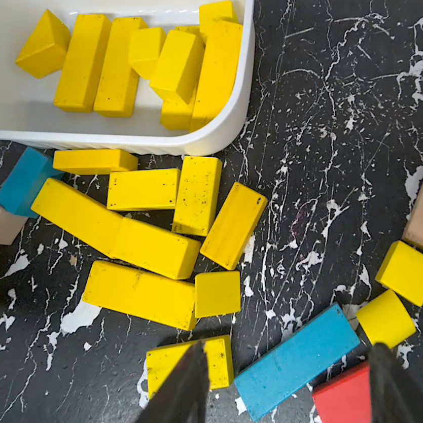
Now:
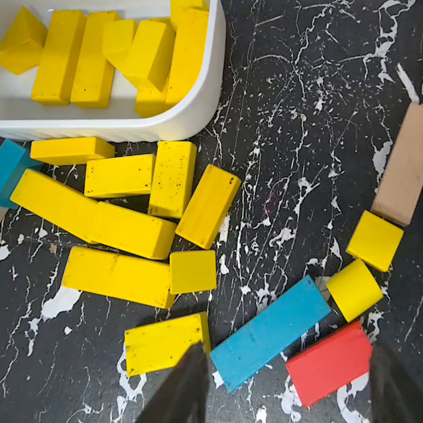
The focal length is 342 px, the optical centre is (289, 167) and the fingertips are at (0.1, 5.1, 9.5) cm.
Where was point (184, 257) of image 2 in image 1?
[209, 278]
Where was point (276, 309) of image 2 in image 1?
[303, 337]
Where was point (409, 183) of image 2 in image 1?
out of view
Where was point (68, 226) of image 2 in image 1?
[89, 240]
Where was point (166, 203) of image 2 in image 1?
[190, 220]
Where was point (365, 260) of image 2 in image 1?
[398, 292]
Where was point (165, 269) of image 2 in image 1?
[189, 289]
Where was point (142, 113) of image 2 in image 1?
[167, 125]
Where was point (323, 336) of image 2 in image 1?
[351, 367]
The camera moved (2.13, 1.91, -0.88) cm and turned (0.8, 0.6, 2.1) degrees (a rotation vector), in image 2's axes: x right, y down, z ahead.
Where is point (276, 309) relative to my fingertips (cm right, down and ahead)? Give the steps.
Same point in image 1: (303, 337)
Lens distortion: small
Without the rotation = (303, 337) rotated by (-0.8, -0.6, -2.1) degrees = (306, 342)
Parallax in y = 342 - 309 = 33 px
Pixels from centre = 342 - 167 = 175 px
Depth = (focal length × move down - pixels from centre × move ahead) / parallax = (342 × 1.91 - 175 × (-0.88)) / 33 = (653.22 - (-154)) / 33 = 807.22 / 33 = 24.5 cm
Right of the camera ≈ -1.0 cm
Down from the camera ≈ 9.5 cm
From the fingertips = (right, down, depth) - fingertips = (-1.0, 9.5, 24.5) - (0.1, 5.1, 9.5) = (-1.1, 4.4, 15.0) cm
Between the fingers? no
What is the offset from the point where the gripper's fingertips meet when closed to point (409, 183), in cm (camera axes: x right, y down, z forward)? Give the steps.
Same point in image 1: out of view, so can't triangulate
Depth ≈ 26.2 cm
Right of the camera = (x - centre x) × depth / focal length = (409 - 289) × 26.2 / 342 = 9.2 cm
Down from the camera = (y - centre y) × depth / focal length = (183 - 167) × 26.2 / 342 = 1.2 cm
From the fingertips = (right, down, depth) - fingertips = (9.2, 1.2, 26.2) - (0.1, 5.1, 9.5) = (9.1, -3.9, 16.7) cm
Between the fingers? no
